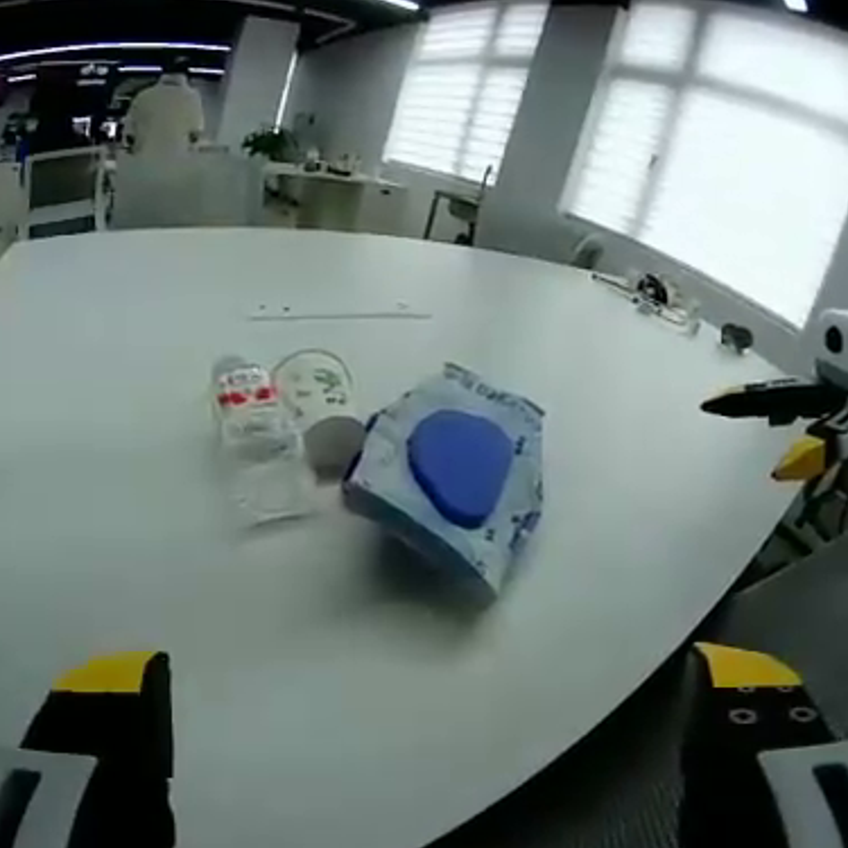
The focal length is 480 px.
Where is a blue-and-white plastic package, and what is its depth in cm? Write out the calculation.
Location: (453, 473)
Edge pixels: (372, 425), (538, 513)
Span in pixels = √((538 - 372)² + (513 - 425)²) = 188 px
Real span ≈ 13.7 cm
Depth = focal length × real span / span in pixels = 480 × 13.7 / 188 = 35.0 cm
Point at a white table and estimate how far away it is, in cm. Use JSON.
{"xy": [28, 473], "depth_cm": 26.8}
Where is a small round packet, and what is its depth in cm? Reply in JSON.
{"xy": [310, 381], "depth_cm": 36.1}
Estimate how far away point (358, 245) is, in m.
1.065
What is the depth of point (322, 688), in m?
0.223
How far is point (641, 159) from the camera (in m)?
2.269
